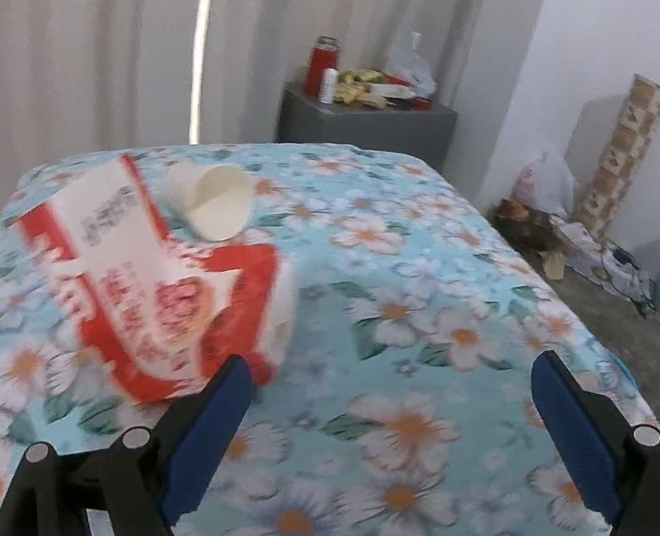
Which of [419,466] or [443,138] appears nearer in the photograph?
[419,466]

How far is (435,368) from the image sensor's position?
0.898ft

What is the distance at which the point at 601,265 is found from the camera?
1214mm

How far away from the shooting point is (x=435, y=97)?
148.7 centimetres

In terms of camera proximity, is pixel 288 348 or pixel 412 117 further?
pixel 412 117

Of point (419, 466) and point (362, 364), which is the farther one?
point (362, 364)

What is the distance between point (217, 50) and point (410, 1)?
757 mm

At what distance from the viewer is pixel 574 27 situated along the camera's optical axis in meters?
1.055

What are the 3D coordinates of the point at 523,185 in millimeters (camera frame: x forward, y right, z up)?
(1451, 788, 342)

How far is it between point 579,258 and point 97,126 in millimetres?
1701

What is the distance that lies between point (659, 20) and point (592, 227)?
1005mm

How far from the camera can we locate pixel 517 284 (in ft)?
1.258

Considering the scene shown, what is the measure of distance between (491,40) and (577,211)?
805 mm

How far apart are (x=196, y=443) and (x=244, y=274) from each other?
225 mm

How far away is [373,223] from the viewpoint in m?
0.420

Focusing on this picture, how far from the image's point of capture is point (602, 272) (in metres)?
1.218

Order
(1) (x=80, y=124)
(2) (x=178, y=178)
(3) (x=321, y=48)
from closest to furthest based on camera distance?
(2) (x=178, y=178)
(1) (x=80, y=124)
(3) (x=321, y=48)

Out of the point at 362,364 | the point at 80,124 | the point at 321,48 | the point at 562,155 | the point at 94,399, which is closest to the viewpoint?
the point at 94,399

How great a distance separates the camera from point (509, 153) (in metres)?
1.355

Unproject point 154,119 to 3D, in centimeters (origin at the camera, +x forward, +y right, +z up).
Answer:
(99.9, -52.2, 41.8)

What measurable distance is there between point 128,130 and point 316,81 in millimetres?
584

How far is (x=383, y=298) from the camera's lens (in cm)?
32.7

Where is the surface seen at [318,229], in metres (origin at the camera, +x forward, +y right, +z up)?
(0.398, -0.012, 0.039)
